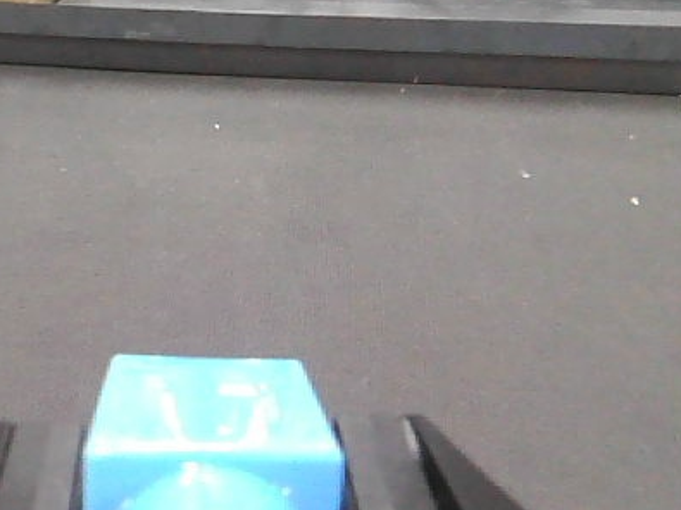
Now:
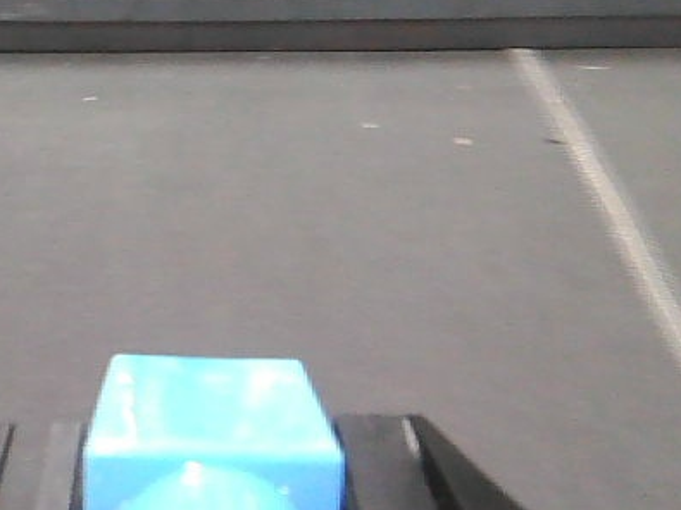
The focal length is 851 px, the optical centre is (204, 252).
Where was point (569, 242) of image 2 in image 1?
out of view
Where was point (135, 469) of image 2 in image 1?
moved
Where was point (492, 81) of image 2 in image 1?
[662, 131]
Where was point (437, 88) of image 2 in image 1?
[599, 135]
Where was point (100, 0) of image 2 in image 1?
[233, 22]
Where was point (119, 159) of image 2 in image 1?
[248, 195]
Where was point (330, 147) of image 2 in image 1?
[480, 196]
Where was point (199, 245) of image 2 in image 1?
[336, 301]
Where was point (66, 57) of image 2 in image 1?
[192, 79]
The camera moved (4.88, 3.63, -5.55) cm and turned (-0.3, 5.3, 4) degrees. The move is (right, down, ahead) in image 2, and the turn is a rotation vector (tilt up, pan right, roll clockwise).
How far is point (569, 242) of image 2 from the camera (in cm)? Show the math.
Match in image 1: out of view, so can't triangulate
Estimated depth ≈ 73.5 cm
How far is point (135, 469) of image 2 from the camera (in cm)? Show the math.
Match in image 1: it moved, so can't triangulate
Estimated depth ≈ 9.8 cm
